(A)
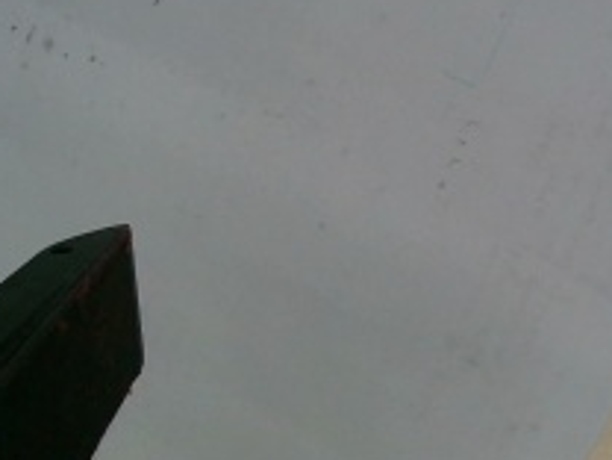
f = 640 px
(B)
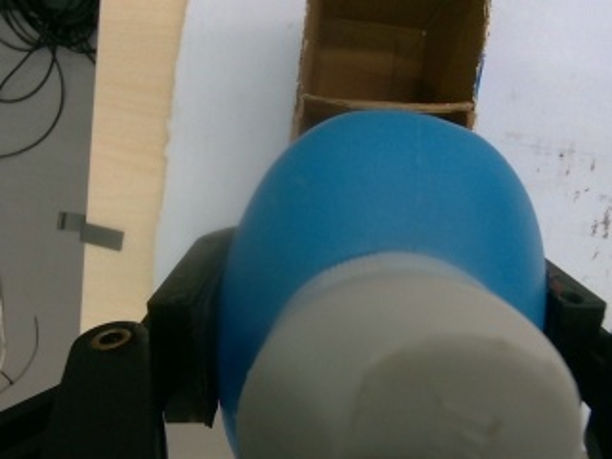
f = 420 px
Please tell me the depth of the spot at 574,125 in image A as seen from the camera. 28.2 centimeters
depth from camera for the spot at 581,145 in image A 28.3 centimeters
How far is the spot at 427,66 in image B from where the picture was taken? 35.7 centimeters
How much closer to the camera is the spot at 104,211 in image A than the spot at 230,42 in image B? 6.3 centimeters
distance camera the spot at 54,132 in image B 114.8 centimeters
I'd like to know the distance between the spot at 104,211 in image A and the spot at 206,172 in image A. 5.8 centimeters
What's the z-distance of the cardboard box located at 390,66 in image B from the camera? 38.2 centimeters
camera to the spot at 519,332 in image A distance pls 29.9 centimeters
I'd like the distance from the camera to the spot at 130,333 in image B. 7.2 centimeters
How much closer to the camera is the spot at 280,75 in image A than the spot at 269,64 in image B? 9.0 centimeters
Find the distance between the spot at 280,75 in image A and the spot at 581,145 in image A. 14.3 centimeters
